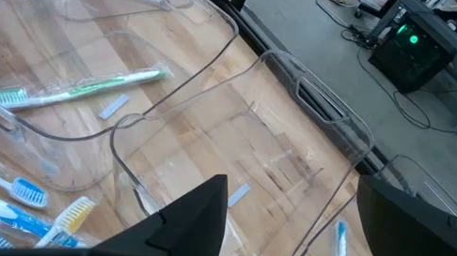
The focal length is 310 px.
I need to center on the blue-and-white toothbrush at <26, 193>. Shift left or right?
left
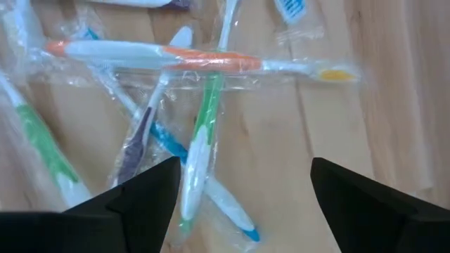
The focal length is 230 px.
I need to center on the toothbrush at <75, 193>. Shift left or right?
left
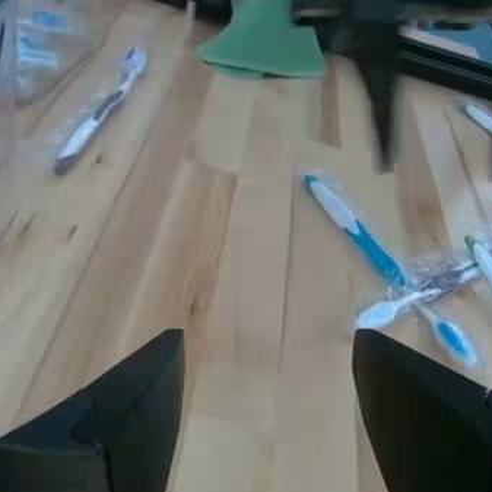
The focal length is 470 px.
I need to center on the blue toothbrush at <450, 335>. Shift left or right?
right
